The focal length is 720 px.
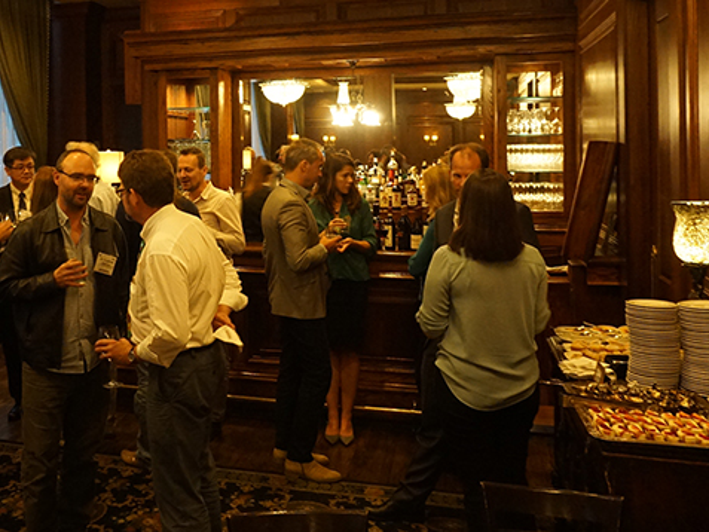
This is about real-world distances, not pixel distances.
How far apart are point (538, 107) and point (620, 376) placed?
12.2 feet

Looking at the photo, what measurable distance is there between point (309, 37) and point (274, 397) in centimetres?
299

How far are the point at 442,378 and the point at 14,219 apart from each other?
333cm

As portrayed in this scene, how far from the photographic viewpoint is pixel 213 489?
2641mm

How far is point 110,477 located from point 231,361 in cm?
128

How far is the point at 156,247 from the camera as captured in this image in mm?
2330

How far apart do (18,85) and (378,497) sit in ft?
22.0

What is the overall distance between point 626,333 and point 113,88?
7363 mm

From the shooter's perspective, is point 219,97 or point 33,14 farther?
point 33,14

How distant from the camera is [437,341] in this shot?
312cm

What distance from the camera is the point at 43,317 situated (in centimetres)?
268

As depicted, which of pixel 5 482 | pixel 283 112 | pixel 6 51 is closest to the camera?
pixel 5 482

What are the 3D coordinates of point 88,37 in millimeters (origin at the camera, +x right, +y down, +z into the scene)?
(-3202, -2747, 8527)

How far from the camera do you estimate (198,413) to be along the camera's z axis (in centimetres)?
248

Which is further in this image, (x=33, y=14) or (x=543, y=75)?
(x=33, y=14)

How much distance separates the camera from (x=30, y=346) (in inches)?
105

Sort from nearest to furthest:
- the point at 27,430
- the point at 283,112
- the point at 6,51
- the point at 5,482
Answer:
the point at 27,430, the point at 5,482, the point at 6,51, the point at 283,112

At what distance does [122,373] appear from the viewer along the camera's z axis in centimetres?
497

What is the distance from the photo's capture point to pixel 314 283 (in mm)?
3658

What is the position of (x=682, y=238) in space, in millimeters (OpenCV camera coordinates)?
(1119, -94, 2535)

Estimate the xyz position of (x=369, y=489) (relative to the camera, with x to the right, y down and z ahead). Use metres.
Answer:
(0.07, 1.12, 3.64)

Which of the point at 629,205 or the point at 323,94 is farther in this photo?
the point at 323,94

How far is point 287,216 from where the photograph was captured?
358cm
